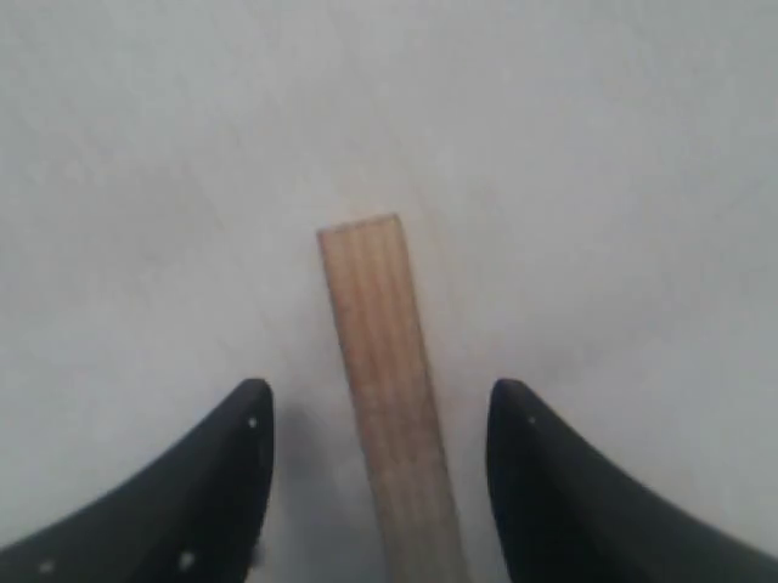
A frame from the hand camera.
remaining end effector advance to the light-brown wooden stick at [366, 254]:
0.021 meters
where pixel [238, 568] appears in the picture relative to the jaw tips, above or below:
below
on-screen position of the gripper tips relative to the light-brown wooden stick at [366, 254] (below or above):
below
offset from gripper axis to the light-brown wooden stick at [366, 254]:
left: 0.004 meters and up: 0.029 meters
